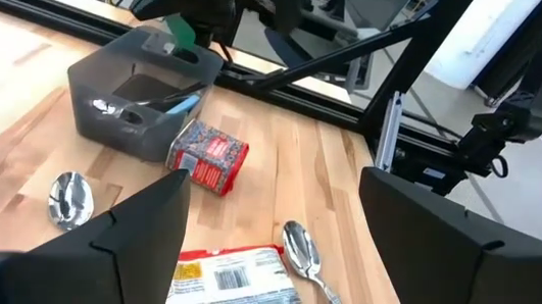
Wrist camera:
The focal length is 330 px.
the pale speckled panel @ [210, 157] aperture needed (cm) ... 8.2
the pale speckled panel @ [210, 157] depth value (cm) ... 38.2
